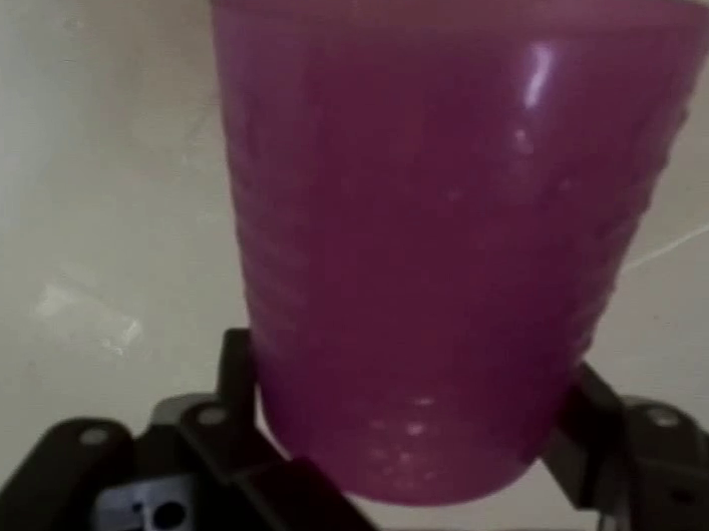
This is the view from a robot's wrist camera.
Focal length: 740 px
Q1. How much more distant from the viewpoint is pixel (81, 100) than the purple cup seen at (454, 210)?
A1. About 0.103 m

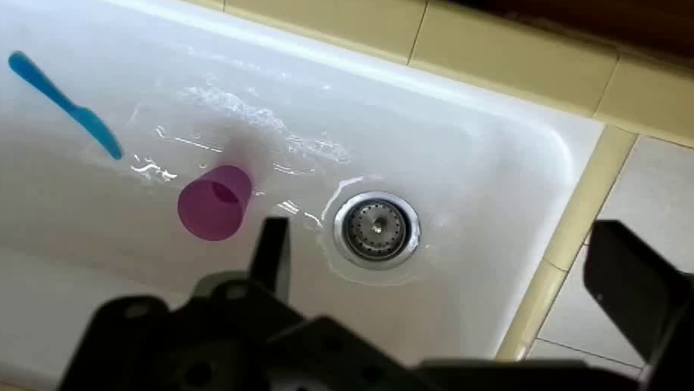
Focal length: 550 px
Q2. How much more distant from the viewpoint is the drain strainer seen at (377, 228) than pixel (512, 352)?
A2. About 0.148 m

